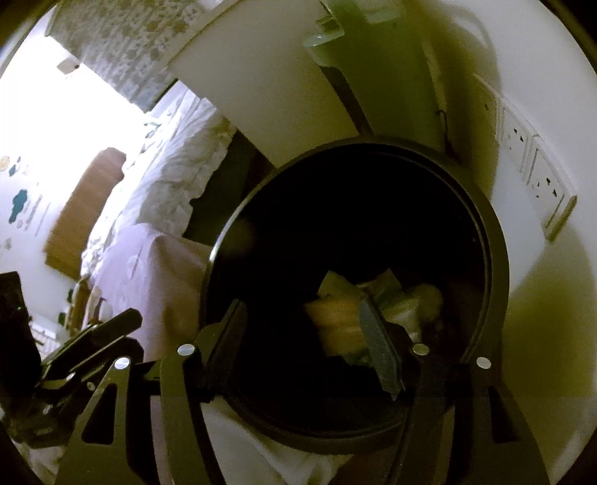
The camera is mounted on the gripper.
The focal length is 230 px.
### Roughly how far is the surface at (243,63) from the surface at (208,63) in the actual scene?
9.4 centimetres

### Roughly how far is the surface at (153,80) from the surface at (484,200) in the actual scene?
238.4 centimetres

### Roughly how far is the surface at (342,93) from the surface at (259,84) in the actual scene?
25.5 centimetres

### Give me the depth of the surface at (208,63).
40.2 centimetres

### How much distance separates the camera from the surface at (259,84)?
46.8 centimetres

